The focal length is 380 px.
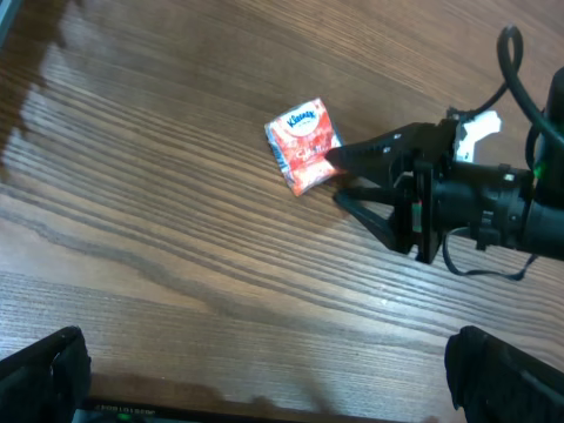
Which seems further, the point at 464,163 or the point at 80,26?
the point at 80,26

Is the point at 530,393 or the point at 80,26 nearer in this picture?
the point at 530,393

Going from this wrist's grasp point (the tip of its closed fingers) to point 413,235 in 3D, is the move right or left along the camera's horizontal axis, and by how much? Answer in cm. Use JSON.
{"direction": "right", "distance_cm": 10.6}

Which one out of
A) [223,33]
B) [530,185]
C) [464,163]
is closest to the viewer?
[530,185]

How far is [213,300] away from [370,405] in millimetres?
198

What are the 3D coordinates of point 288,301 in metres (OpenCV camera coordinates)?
(0.006, 0.083, 0.354)

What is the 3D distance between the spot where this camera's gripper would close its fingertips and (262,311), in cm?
25.7

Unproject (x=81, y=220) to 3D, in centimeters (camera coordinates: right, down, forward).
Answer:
(-15.8, 0.7, 29.5)

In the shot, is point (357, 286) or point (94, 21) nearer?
point (94, 21)

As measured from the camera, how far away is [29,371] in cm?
7.3

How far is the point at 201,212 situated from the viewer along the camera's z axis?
32.7cm

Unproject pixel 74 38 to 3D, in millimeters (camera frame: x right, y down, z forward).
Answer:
(-163, -136, 294)

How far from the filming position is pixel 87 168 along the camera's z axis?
29.7cm

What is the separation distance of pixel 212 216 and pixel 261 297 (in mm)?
86

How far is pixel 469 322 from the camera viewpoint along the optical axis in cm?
42.6

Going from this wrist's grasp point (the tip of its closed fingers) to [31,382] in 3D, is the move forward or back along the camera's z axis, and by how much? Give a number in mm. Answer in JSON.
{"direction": "back", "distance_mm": 22}

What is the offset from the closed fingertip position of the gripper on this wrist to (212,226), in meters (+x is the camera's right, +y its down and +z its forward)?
(-0.058, -0.021, 0.235)

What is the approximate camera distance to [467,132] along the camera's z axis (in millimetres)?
315

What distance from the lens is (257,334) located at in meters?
0.344

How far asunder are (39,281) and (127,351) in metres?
0.088

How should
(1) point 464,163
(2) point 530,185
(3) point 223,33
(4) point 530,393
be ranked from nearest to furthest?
1. (4) point 530,393
2. (2) point 530,185
3. (1) point 464,163
4. (3) point 223,33

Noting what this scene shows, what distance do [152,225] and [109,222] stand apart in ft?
0.107

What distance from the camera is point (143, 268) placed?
0.311 metres

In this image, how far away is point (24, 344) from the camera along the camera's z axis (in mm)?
282

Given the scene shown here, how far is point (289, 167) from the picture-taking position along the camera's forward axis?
335 mm

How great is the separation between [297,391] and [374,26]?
1.203ft

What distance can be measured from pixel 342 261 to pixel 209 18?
0.253 metres
